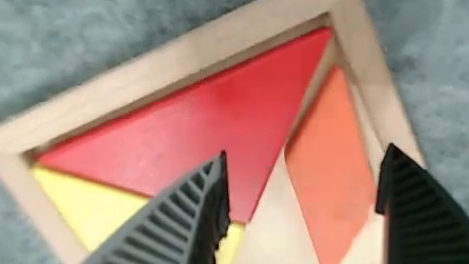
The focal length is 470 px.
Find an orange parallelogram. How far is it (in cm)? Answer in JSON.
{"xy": [328, 169], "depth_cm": 15.2}
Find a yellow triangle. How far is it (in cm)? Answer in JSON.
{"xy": [100, 205], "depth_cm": 15.0}
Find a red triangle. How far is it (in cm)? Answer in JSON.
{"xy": [211, 125], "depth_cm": 14.3}
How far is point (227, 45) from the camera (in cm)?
13.7
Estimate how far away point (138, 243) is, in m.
0.093
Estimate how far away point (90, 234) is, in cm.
15.3
